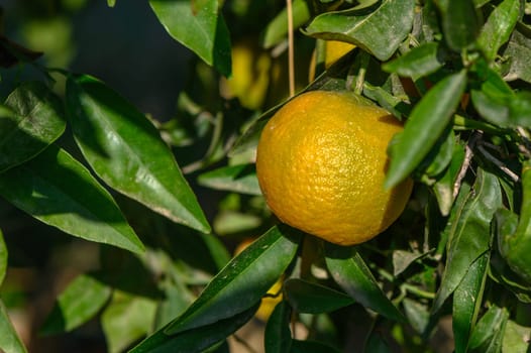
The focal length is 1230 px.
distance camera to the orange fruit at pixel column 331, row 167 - 19.5 in
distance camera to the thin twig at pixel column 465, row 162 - 20.0 in
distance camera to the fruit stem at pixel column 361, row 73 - 20.7 in
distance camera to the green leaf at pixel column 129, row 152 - 22.1 in
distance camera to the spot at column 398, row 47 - 20.2 in
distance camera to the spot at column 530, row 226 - 18.9 in
